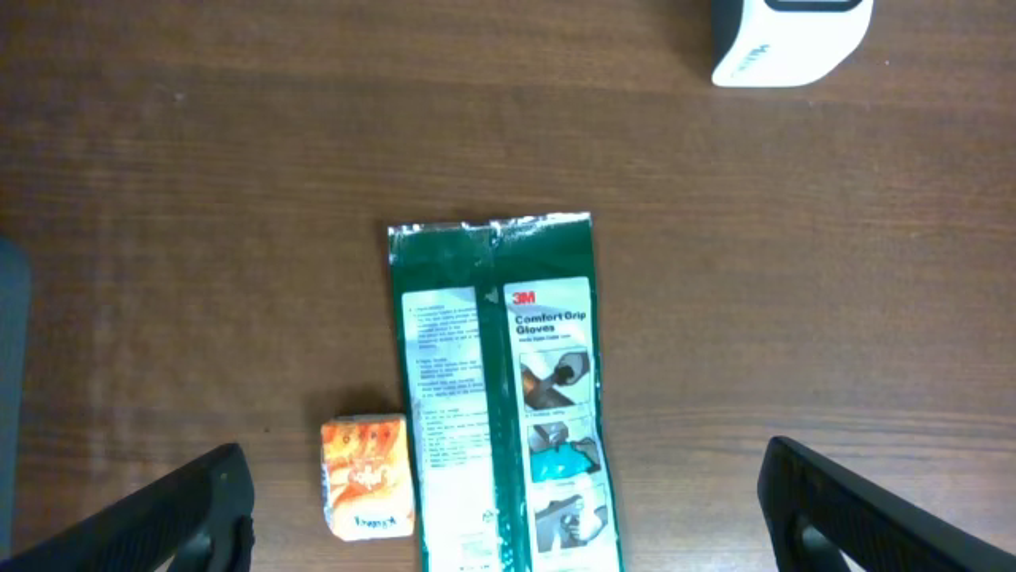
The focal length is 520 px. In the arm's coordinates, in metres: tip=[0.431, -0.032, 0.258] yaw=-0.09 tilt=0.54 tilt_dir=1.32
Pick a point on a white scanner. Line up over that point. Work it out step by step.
White scanner: at (785, 40)
Where the gripper would land: (470, 364)
Error right in the image ≈ 0.200 m
Error up in the image ≈ 0.216 m
Image right, in the arm's axes = (cos(yaw), sin(yaw)) = (cos(-0.09), sin(-0.09)) = (0.996, -0.090)
Image up, in the arm's axes = (-sin(yaw), cos(yaw)) = (0.090, 0.996)
Move = error right × image right + error up × image up = 0.200 × (0.996, -0.090) + 0.216 × (0.090, 0.996) = (0.219, 0.197) m
New position = tip + move = (0.431, -0.032) + (0.219, 0.197) = (0.650, 0.165) m
Length of the move = √(0.219² + 0.197²) = 0.295 m
Lined up already (within 0.02 m)? 0.295 ≥ 0.02, so no
